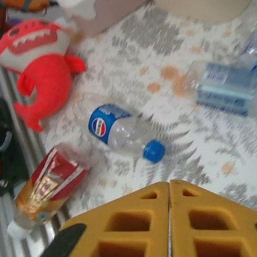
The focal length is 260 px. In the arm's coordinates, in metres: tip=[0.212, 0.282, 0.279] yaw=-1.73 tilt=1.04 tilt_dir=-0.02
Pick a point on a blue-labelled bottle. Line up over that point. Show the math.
Blue-labelled bottle: at (117, 129)
Where the gripper would land: (219, 243)
Gap right in the image ≈ -0.121 m
Gap up in the image ≈ 0.139 m
Image right, in the arm's axes = (cos(yaw), sin(yaw)) = (cos(-1.73), sin(-1.73)) = (-0.159, -0.987)
Image up, in the arm's axes = (-sin(yaw), cos(yaw)) = (0.987, -0.159)
Move = gap right * image right + gap up * image up = -0.121 * (-0.159, -0.987) + 0.139 * (0.987, -0.159) = (0.156, 0.097) m
Target = tip + move = (0.212, 0.282) + (0.156, 0.097) = (0.368, 0.379) m
Distance to move = sqrt(0.156^2 + 0.097^2) = 0.184 m
Lined up before the move (within 0.02 m)? 0.184 >= 0.02, so no
